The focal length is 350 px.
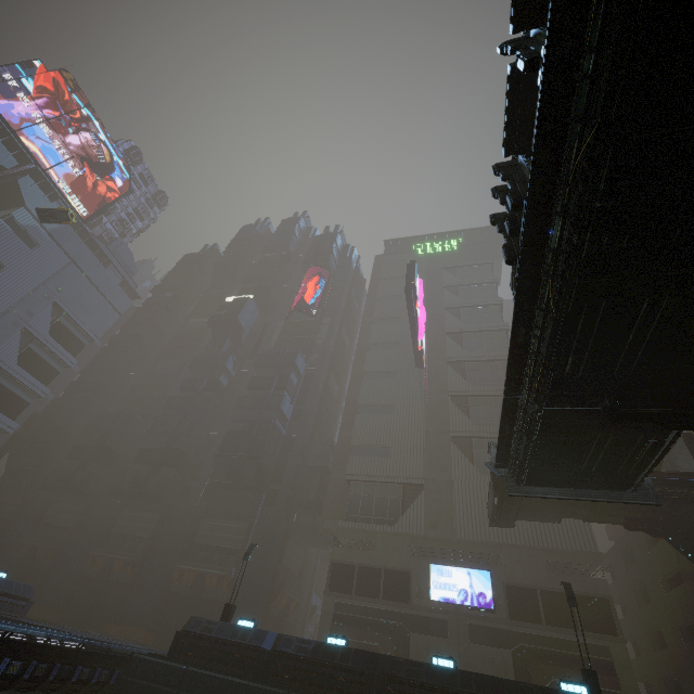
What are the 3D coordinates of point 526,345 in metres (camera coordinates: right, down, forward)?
(5.47, -0.05, 10.57)

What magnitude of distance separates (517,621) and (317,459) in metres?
26.6

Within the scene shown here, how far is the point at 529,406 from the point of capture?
11.8m

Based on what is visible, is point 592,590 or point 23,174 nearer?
point 592,590

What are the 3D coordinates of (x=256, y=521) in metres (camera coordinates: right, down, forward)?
(-10.16, 19.53, 38.94)

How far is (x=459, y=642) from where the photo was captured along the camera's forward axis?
1105 inches

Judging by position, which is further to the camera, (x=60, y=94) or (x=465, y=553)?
(x=60, y=94)

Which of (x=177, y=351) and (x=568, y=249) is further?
(x=177, y=351)

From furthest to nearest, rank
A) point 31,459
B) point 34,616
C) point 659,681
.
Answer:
point 31,459 → point 34,616 → point 659,681

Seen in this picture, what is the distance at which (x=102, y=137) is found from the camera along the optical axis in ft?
206

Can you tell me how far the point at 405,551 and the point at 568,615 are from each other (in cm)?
1362

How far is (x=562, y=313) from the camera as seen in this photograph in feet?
28.3

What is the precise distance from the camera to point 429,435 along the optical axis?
41781mm

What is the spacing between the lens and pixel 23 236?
50.5 metres

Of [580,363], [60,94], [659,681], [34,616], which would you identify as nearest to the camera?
[580,363]

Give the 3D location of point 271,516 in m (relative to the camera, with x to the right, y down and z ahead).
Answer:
(-8.52, 19.20, 39.25)

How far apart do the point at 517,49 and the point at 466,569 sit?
3636cm

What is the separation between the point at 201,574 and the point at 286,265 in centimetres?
5996

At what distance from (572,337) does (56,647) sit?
24.7 m

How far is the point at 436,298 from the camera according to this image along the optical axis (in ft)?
196

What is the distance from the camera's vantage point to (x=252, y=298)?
64.4m

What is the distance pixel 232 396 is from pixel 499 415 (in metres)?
38.4

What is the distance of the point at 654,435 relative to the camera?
1140 cm
